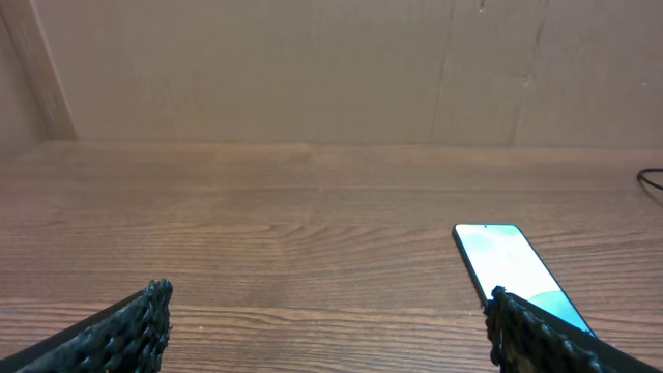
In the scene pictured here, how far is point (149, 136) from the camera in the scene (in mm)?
628

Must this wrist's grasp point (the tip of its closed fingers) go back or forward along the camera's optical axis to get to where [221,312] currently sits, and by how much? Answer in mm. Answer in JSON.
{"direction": "forward", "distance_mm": 200}

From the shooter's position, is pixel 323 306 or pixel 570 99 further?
pixel 570 99

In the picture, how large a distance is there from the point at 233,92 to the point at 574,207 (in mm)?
547

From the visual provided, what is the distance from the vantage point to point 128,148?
0.606 metres

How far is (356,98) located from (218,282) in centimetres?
38.9

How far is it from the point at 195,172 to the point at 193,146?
4.18 inches

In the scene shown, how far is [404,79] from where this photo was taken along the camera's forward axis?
56.8 cm

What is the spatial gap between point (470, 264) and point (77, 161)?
62.1 centimetres

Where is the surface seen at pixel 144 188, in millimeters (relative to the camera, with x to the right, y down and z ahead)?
(-271, 1, 483)

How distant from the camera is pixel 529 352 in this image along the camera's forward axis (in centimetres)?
8.0

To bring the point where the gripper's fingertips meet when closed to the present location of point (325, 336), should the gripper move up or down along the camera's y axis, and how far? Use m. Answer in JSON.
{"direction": "down", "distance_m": 0.089}

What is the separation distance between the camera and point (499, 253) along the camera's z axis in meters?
0.349

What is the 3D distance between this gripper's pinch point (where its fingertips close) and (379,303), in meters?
0.226

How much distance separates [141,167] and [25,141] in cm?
26.8

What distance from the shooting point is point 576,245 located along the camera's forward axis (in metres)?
0.374

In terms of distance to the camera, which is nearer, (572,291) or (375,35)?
(572,291)

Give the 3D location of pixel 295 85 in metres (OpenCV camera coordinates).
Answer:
(-0.063, -0.174, 0.577)

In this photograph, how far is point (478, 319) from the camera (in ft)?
0.947

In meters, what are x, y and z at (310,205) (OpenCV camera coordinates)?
(-0.029, 0.024, 0.443)

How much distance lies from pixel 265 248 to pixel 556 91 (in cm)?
55.1

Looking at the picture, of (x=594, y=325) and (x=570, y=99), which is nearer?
(x=594, y=325)

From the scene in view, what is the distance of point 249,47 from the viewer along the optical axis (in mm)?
550

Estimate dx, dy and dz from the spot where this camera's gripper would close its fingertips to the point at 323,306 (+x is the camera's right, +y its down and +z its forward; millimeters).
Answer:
(-7, 73, 206)

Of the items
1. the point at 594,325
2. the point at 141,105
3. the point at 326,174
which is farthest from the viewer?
the point at 141,105

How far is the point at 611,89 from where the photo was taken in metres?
0.567

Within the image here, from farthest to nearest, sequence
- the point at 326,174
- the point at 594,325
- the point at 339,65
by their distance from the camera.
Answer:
1. the point at 339,65
2. the point at 326,174
3. the point at 594,325
